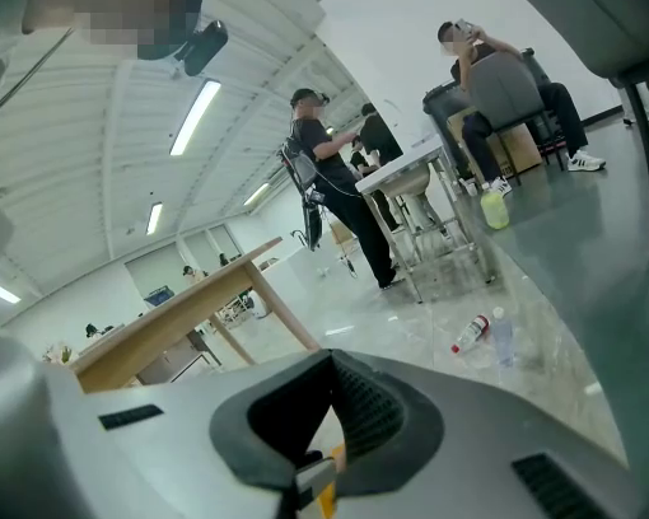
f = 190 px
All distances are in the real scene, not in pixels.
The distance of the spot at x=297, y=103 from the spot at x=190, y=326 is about 155.7 centimetres.
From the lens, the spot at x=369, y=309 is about 136.0 centimetres away.
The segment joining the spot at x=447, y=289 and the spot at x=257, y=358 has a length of 164.0 centimetres.
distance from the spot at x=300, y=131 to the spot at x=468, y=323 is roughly 147.9 centimetres
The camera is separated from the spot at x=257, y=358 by 161.0 centimetres.
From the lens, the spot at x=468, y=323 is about 72.2 centimetres away.
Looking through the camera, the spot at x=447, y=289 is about 103.4 centimetres away.
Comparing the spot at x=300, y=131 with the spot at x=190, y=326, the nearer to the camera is the spot at x=190, y=326.
